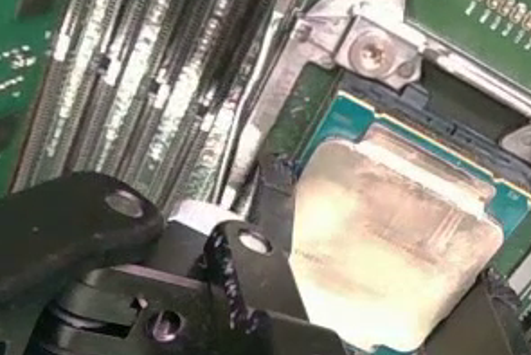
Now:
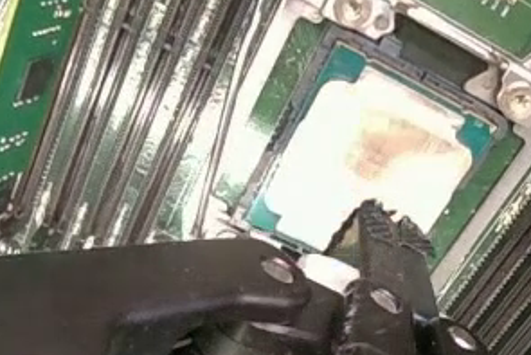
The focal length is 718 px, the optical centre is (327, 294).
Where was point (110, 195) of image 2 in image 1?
hidden
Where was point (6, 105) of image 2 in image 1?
out of view
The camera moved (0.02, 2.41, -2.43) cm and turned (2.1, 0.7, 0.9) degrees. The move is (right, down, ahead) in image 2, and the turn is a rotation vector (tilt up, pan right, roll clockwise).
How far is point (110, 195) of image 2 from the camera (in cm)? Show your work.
Match in image 1: hidden, so can't triangulate
Depth: about 18.9 cm
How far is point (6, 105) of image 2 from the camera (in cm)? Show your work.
Match in image 1: out of view, so can't triangulate
Depth: about 15.1 cm
